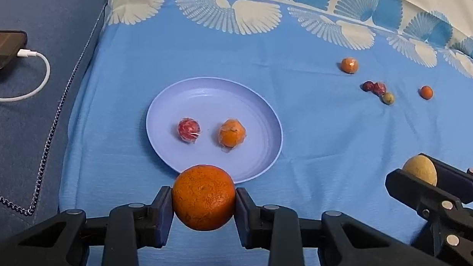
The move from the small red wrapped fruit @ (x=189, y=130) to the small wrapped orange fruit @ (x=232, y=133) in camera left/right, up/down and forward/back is 6 cm right, 0 cm down and 0 cm back.
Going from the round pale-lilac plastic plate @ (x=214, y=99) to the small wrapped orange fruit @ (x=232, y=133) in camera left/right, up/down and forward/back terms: 2 cm right, 5 cm down and 7 cm back.
